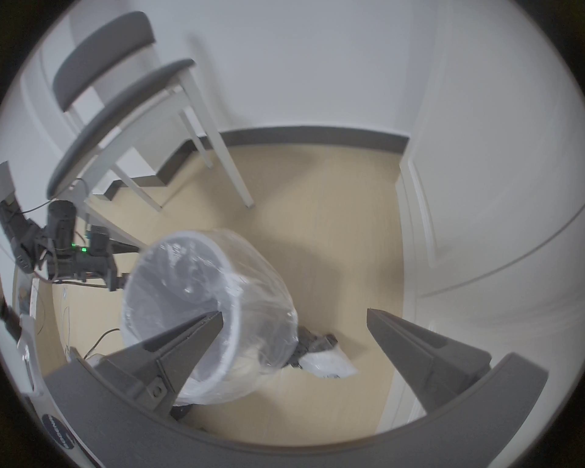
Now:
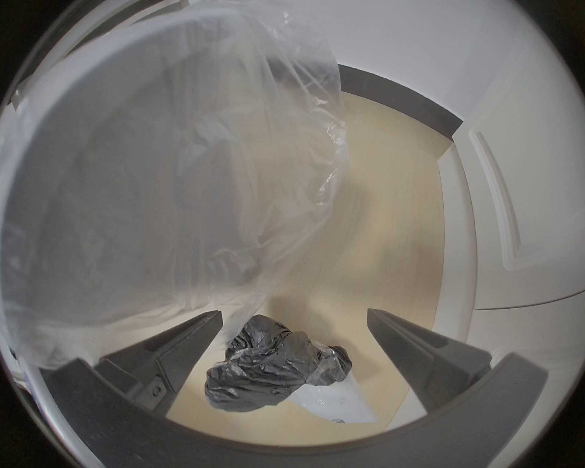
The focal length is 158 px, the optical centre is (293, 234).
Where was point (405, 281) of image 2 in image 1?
[371, 285]
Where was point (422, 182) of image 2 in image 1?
[380, 209]
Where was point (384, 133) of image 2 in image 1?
[347, 176]
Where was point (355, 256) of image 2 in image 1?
[333, 276]
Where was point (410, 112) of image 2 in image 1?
[369, 145]
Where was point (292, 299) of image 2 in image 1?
[297, 308]
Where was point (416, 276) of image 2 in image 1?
[379, 280]
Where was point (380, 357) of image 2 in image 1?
[362, 339]
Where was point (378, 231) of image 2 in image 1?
[347, 256]
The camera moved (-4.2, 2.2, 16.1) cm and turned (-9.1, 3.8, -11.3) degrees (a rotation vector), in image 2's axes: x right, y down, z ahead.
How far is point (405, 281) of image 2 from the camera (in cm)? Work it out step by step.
In image 1: (371, 285)
Lens distortion: too large to triangulate
Depth by eye ≈ 22.7 cm
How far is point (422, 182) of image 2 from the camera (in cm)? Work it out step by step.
In image 1: (380, 209)
Lens distortion: too large to triangulate
Depth by eye ≈ 29.5 cm
